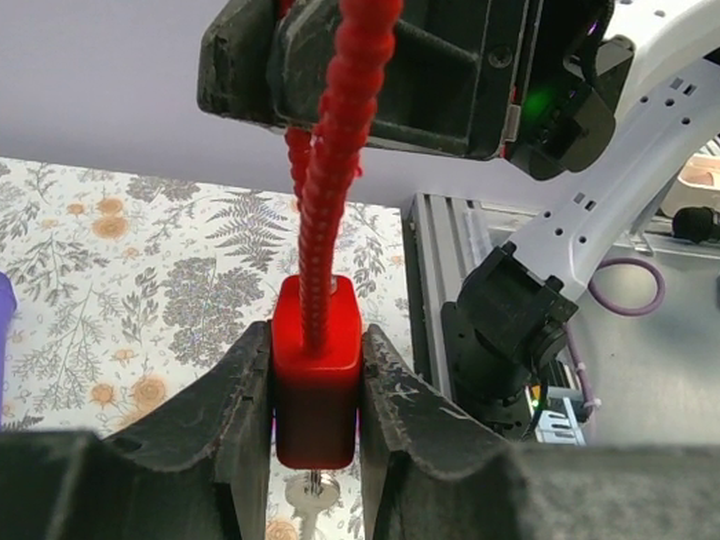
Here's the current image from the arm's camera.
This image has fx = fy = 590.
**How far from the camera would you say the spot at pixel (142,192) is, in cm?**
72.2 centimeters

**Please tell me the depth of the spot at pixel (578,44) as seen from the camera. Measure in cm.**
26.5 centimeters

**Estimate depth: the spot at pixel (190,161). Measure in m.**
0.777 meters

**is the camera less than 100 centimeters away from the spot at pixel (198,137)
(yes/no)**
yes

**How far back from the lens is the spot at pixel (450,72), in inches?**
5.9 inches

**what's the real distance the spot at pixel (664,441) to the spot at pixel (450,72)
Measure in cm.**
53.6 centimeters

